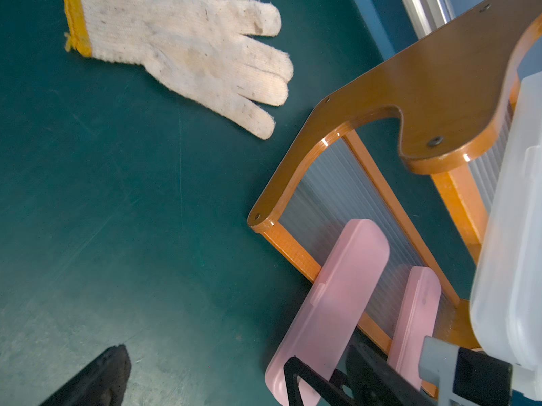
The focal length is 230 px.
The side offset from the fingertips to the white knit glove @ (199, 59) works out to 1.4 in left.
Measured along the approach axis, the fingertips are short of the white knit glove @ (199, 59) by 7.1 in.
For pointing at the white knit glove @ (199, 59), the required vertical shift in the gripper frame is up.
